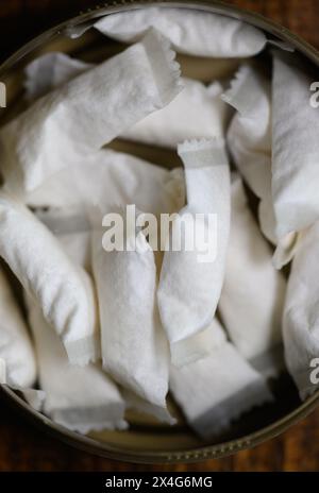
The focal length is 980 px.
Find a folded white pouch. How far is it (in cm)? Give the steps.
Position in the image: (204, 254)
Endpoints: (179, 364), (213, 141)
Span in pixels = sqrt((213 - 179)**2 + (364 - 141)**2) = 226 px
Actual span ~ 3.3 cm
Depth = focal length * actual span / span in pixels = 980 * 3.3 / 226 = 14.3 cm
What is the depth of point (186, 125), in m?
0.153
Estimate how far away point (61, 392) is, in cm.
15.2
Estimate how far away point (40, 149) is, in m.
0.146
